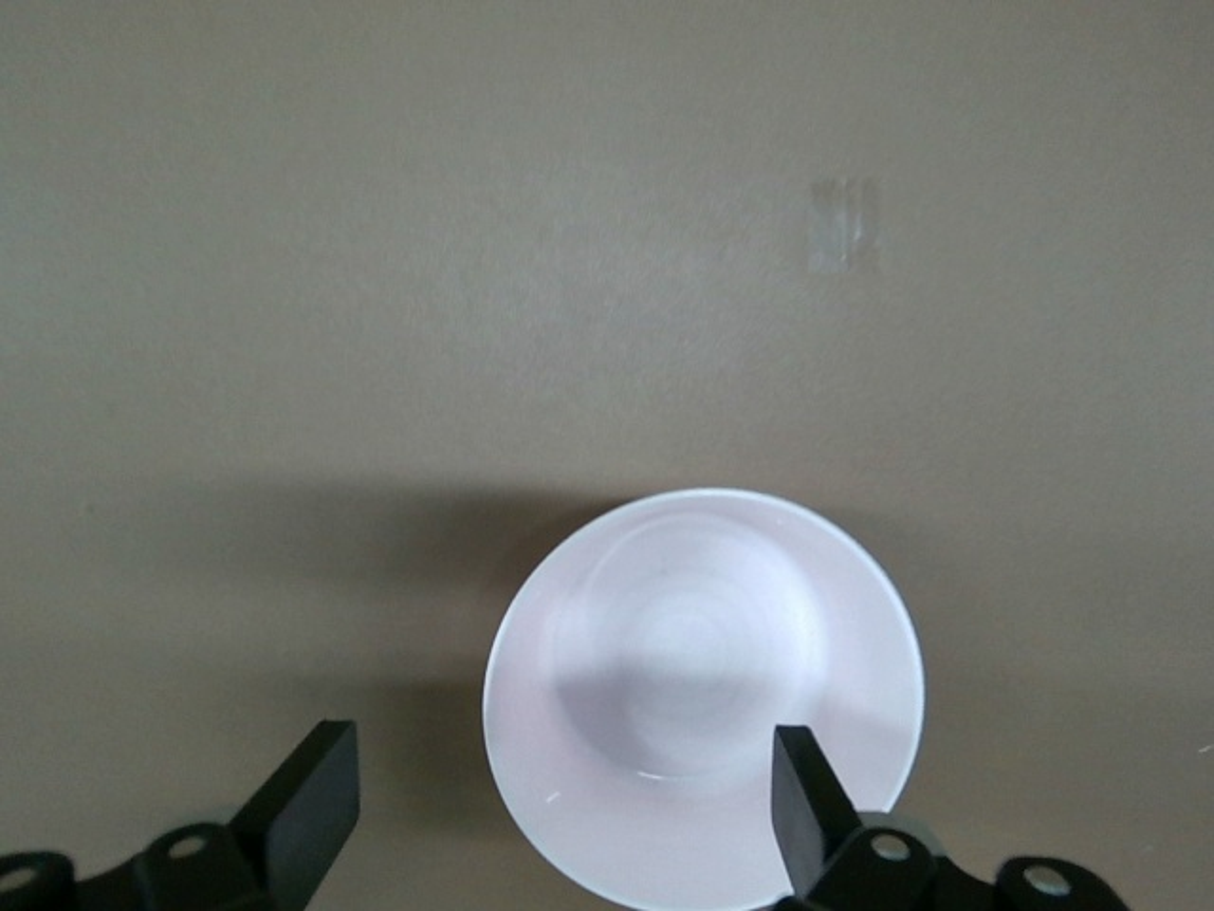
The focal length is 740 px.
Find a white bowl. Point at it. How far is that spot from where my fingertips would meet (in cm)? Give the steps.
Where the fingertips would meet: at (566, 741), depth ≈ 16.4 cm
White bowl: at (697, 621), depth ≈ 23.9 cm
Forward = object depth - fingertip depth = 23.9 - 16.4 = 7.5 cm
Right of the fingertips ≈ 3.8 cm
Down from the fingertips ≈ -1.1 cm
Distance = √(forward² + right² + down²) = √(7.5² + 3.8² + (-1.1)²) = 8.5 cm
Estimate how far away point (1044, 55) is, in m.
0.23
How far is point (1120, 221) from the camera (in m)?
0.24
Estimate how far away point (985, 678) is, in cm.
24.8
